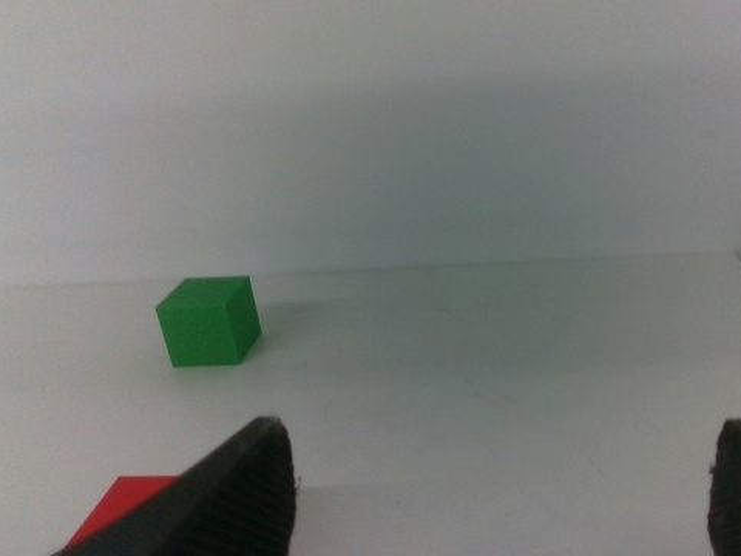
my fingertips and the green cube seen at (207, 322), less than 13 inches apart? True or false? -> False
